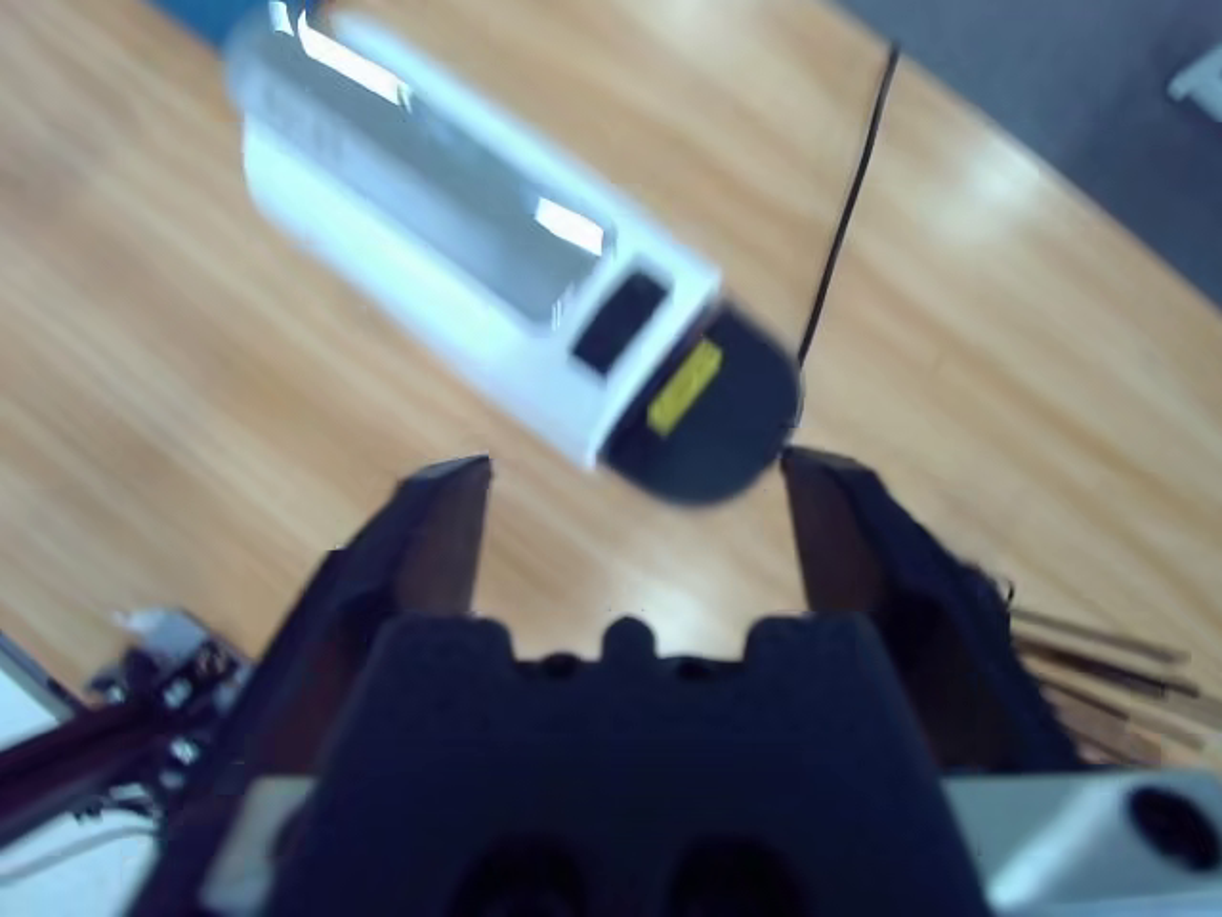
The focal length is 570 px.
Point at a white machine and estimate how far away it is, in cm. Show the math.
Location: (503, 253)
Endpoints: (230, 43), (768, 462)
Span in pixels = sqrt((768 - 230)^2 + (462 - 43)^2) = 682 px
Physical span ≈ 28.1 cm
Depth = focal length * physical span / span in pixels = 570 * 28.1 / 682 = 23.5 cm
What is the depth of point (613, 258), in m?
0.221
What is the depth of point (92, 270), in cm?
42.6
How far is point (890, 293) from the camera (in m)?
0.445
